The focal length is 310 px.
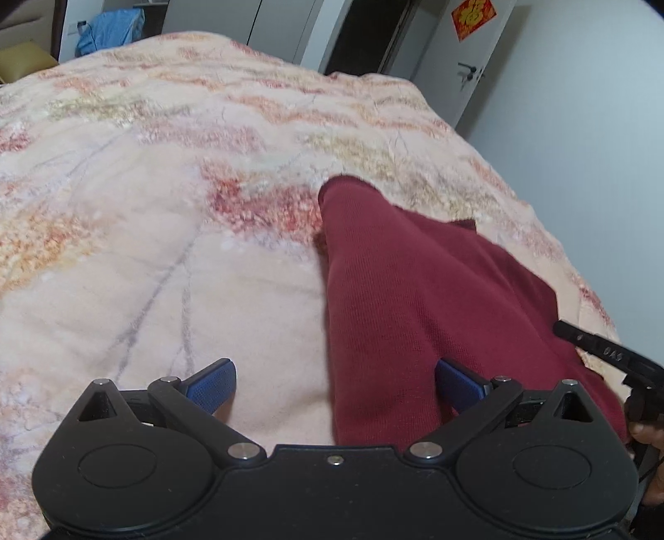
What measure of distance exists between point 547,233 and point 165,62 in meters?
1.198

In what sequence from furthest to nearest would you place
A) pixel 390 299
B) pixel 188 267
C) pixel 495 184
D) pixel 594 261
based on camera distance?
1. pixel 594 261
2. pixel 495 184
3. pixel 188 267
4. pixel 390 299

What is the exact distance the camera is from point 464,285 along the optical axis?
175mm

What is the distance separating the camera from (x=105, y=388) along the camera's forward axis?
0.076 m

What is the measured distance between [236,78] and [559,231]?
1.679 m

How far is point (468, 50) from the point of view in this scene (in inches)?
63.08

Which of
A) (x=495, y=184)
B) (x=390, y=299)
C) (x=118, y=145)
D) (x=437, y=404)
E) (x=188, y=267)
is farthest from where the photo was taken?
(x=495, y=184)

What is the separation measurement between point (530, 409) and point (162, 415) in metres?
0.119

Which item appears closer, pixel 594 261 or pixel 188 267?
pixel 188 267

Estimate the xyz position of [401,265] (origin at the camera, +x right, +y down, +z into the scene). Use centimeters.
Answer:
(3.5, -1.2, 16.8)

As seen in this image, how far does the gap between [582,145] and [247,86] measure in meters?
1.697

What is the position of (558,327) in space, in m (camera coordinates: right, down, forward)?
(0.199, 0.037, 0.227)

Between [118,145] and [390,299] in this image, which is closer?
[390,299]

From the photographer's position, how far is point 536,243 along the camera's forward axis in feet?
1.393

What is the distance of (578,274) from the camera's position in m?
0.440

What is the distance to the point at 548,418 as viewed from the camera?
0.215 feet

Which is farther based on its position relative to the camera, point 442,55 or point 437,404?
point 442,55

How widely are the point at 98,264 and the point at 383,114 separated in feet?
2.471

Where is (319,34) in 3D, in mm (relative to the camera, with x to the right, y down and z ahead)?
(-147, -2084, 1942)

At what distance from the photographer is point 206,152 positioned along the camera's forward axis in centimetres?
31.1

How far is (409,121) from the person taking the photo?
2.357ft

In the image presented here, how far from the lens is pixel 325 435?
150 mm

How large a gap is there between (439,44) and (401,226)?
2729 millimetres
